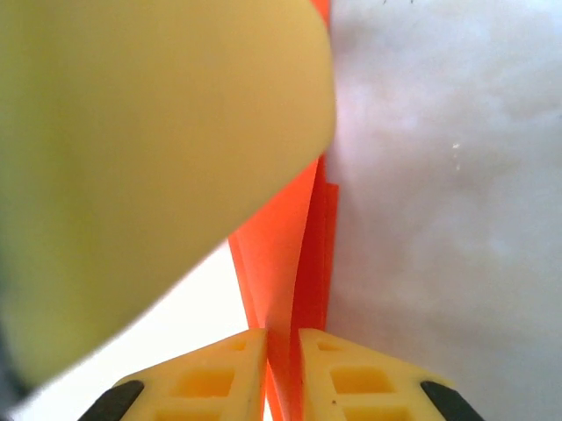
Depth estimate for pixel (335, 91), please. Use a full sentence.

In camera coordinates, pixel (335, 91) has a depth of 8.9 cm.

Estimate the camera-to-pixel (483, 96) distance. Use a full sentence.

The camera sees pixel (483, 96) at a depth of 7.2 cm.

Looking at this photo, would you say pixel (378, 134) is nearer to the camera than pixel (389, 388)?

no

